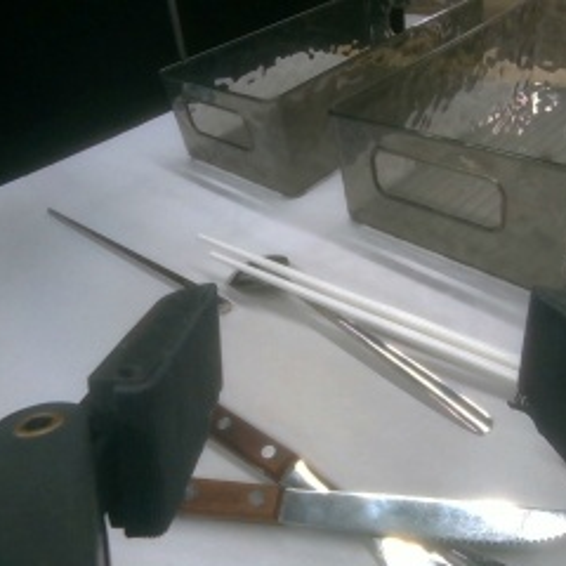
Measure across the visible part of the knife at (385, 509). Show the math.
Actual size ≈ 1.3 cm
Edges: (384, 533), (386, 496)
Size in the image = √((386 - 384)² + (533 - 496)²) = 37 px
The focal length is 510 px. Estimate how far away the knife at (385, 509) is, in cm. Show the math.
Distance = focal length · actual size / size in the image = 510 · 1.3 / 37 = 17.9 cm
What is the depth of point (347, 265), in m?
0.312
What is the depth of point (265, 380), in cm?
25.2
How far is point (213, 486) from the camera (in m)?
0.199
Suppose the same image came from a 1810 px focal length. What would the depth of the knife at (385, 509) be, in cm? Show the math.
Distance = focal length · actual size / size in the image = 1810 · 1.3 / 37 = 63.6 cm
